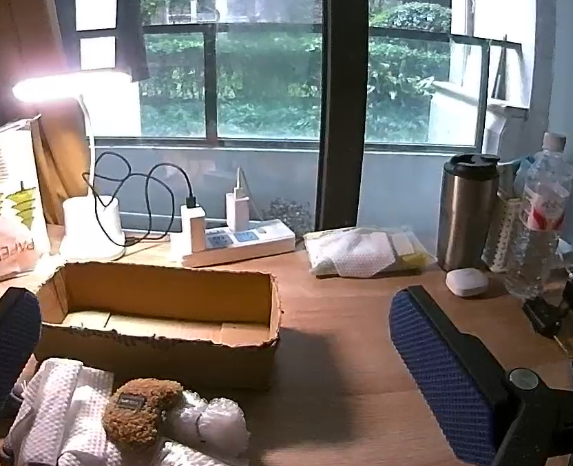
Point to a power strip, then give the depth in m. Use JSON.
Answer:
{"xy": [239, 244], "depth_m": 0.644}

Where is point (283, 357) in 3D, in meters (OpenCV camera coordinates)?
(0.000, 0.138, 0.458)

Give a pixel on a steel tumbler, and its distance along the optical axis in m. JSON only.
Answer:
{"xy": [465, 214], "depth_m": 0.582}

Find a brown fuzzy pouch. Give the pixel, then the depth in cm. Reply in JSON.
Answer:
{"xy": [142, 412], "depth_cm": 30.7}

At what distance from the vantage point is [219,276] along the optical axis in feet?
1.600

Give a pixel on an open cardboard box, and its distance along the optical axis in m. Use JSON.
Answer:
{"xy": [162, 323], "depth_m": 0.488}

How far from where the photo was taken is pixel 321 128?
0.752 meters

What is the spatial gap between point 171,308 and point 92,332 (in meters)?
0.139

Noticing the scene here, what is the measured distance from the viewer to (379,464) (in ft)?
1.075

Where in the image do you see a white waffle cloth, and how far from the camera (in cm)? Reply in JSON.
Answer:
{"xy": [67, 422], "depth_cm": 28.1}

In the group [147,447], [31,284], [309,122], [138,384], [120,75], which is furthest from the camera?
[309,122]

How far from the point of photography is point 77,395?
306 millimetres

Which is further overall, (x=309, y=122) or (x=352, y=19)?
(x=309, y=122)

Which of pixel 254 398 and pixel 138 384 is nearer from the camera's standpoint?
pixel 138 384

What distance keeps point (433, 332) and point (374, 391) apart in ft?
1.143

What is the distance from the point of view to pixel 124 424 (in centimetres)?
29.6

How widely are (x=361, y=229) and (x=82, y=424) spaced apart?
19.25 inches

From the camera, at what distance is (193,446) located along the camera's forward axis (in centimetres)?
32.0

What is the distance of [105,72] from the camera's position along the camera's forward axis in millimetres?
455

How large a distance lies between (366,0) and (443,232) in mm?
393

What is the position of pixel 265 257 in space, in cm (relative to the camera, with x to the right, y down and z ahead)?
(-3.2, 3.8, 66.0)

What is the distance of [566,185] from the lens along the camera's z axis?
0.472 m

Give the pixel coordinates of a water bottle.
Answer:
[538,223]
